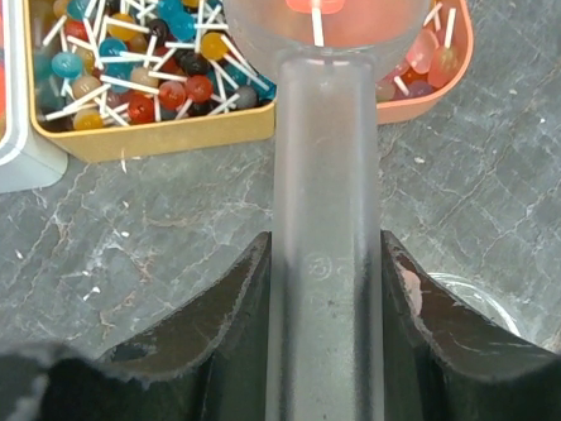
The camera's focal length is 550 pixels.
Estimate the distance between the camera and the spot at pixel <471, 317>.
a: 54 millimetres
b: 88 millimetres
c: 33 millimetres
b
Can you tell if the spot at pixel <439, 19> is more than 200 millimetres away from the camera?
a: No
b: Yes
b
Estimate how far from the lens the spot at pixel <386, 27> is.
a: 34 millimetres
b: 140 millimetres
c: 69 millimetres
b
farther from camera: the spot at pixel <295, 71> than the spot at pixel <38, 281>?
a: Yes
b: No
b
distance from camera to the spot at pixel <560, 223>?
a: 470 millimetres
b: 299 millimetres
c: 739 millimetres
b
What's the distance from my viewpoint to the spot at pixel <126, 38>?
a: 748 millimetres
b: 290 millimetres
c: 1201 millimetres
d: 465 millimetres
b
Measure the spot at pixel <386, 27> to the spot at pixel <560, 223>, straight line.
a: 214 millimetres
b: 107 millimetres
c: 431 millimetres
a
